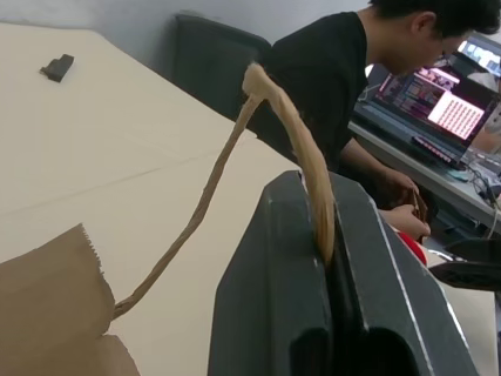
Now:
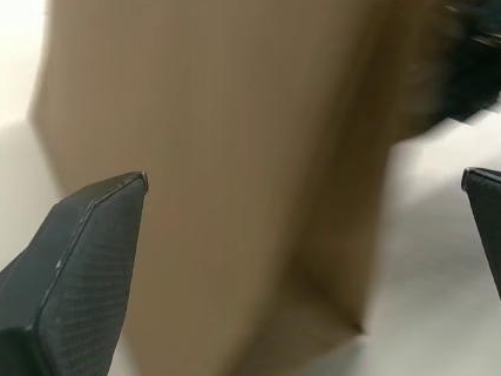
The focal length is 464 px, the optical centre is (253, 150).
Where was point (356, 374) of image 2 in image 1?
out of view
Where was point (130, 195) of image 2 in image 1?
on the gripper
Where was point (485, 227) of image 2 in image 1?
on the gripper
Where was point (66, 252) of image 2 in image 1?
on the gripper
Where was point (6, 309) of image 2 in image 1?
on the gripper
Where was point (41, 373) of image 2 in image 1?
on the gripper
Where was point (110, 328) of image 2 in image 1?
on the gripper
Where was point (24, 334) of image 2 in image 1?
on the gripper
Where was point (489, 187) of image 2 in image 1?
on the gripper
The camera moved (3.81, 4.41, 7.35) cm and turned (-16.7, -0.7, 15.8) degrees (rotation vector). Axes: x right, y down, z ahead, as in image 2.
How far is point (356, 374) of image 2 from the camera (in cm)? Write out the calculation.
Match in image 1: out of view, so can't triangulate
Estimated depth ≈ 18.2 cm
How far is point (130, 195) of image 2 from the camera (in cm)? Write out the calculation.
Match in image 1: it moves with the camera, so can't triangulate
Estimated depth ≈ 9.1 cm
